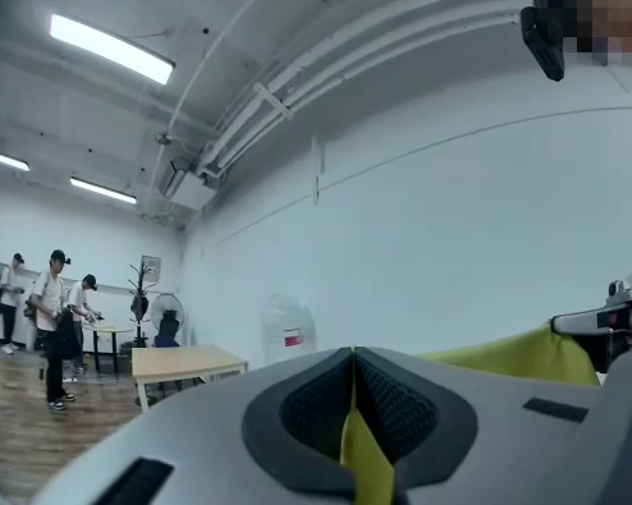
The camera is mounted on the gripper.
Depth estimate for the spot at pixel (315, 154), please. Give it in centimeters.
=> Relative to the camera, the spot at pixel (315, 154) sits at a depth of 151.8 cm.
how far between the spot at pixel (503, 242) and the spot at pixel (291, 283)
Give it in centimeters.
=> The straight-line distance between the spot at pixel (503, 242) and the spot at pixel (291, 283) is 130.6 cm.
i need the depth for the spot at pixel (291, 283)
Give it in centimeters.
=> Relative to the camera, the spot at pixel (291, 283) sits at a depth of 141.8 cm.
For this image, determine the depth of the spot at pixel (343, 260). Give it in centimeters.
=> Seen from the camera, the spot at pixel (343, 260) lies at a depth of 114.6 cm.
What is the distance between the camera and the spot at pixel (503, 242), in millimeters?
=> The estimated depth of the spot at pixel (503, 242) from the camera is 592 mm.
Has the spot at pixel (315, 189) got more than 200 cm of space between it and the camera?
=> nope
